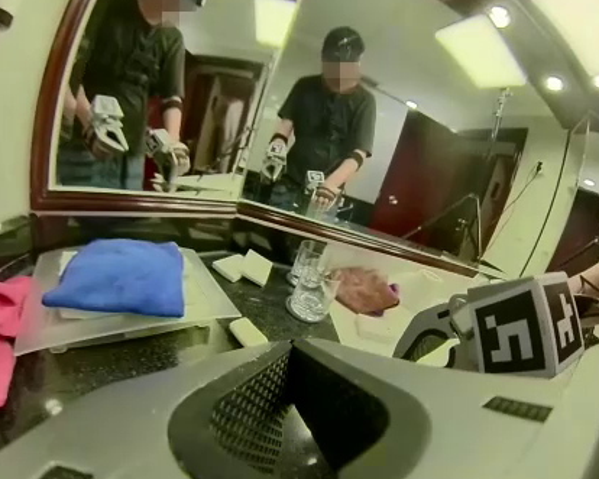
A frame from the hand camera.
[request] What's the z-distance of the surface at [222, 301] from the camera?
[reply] Depth: 30.0 centimeters.
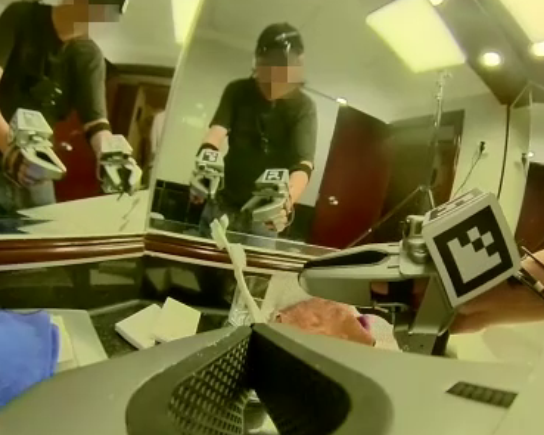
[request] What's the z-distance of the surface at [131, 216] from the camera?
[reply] Depth: 30.4 centimeters.
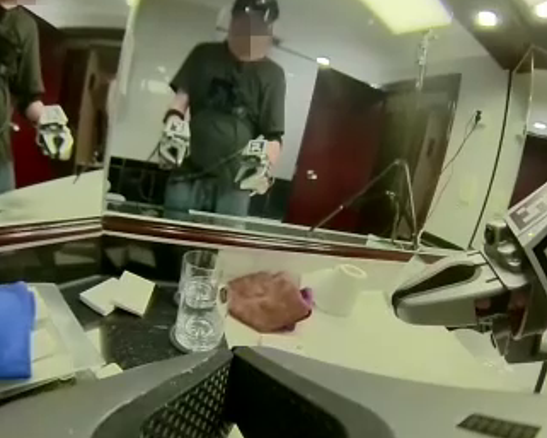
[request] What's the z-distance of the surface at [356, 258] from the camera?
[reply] Depth: 66.8 centimeters.
